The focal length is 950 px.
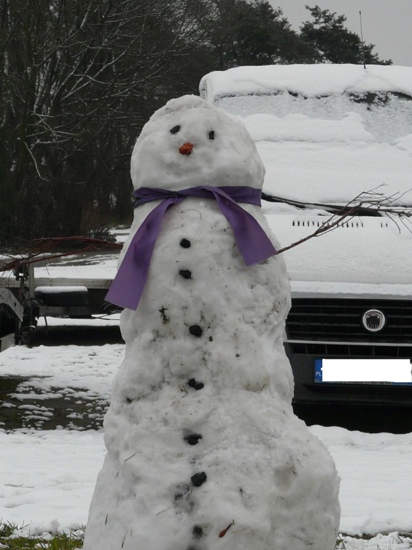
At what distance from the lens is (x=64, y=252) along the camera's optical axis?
3901mm

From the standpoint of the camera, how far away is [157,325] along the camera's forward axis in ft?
9.91

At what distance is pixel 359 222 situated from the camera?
634 cm

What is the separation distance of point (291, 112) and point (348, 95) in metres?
0.52

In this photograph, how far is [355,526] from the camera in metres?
4.46

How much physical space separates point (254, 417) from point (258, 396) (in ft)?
0.26

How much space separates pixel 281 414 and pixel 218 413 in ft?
0.71

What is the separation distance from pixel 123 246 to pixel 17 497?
224 centimetres

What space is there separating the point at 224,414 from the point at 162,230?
24.8 inches

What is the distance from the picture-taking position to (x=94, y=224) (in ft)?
87.0

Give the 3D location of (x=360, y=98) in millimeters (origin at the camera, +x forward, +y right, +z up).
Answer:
(7511, 1229, 1399)

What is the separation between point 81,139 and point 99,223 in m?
2.85

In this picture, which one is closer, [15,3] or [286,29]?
[15,3]

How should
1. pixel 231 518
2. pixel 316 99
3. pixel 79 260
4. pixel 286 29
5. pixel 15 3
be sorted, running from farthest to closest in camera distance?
pixel 286 29 > pixel 15 3 > pixel 79 260 > pixel 316 99 > pixel 231 518

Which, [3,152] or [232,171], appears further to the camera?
[3,152]

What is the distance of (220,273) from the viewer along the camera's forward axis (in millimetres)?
3025

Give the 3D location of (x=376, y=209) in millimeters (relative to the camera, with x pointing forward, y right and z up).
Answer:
(3526, 637, 242)

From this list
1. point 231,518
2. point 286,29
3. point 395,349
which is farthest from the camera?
point 286,29

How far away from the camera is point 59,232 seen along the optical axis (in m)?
24.1

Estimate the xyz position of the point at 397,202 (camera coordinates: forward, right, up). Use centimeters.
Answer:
(632, 128, 48)

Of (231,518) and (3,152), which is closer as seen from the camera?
(231,518)

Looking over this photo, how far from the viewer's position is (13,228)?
13.4 metres

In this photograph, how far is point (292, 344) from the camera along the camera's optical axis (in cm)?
612
